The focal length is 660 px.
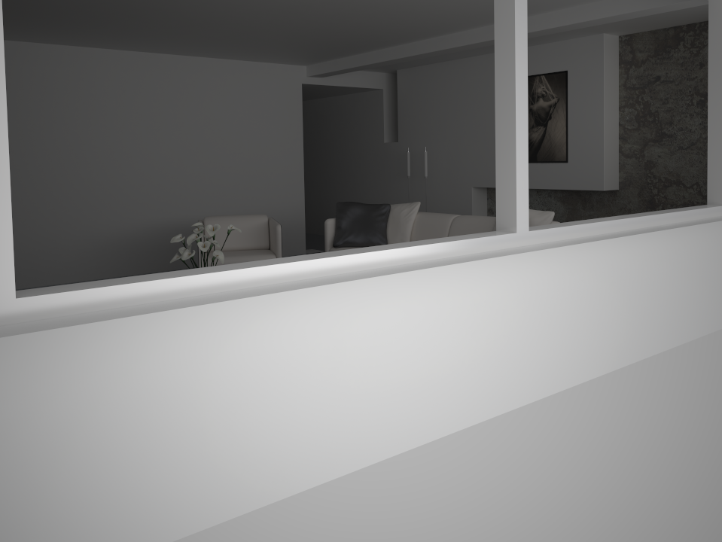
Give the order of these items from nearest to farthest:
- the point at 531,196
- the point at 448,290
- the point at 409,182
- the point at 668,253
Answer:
the point at 448,290 < the point at 668,253 < the point at 531,196 < the point at 409,182

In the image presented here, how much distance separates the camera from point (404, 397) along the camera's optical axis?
2893 millimetres

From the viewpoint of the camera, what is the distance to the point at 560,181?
7.25m

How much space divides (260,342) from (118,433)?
0.54 metres

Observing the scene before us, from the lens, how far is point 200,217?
793cm

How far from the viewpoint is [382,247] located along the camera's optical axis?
2392mm

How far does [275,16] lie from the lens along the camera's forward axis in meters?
5.56

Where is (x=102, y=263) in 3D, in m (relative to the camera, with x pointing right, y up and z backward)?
(-2.82, 0.09, -7.31)

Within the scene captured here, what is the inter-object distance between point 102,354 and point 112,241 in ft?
18.5

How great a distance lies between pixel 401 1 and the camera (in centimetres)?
506

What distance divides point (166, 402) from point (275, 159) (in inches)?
256

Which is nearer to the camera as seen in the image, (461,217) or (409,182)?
(461,217)

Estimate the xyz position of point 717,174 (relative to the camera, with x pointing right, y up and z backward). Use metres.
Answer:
(2.15, 0.58, -3.93)

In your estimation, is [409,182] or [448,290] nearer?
[448,290]

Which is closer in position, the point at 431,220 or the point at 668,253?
the point at 668,253

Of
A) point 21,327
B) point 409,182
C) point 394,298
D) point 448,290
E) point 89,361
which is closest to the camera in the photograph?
point 21,327

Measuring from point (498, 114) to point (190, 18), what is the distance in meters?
3.82

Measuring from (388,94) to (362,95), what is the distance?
1.66 feet

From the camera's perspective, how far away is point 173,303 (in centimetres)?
181

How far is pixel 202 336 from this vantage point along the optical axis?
89.8 inches

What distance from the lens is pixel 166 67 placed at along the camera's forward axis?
743cm

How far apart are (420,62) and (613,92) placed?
8.55 ft

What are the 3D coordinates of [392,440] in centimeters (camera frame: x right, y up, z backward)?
(13, -71, -288)
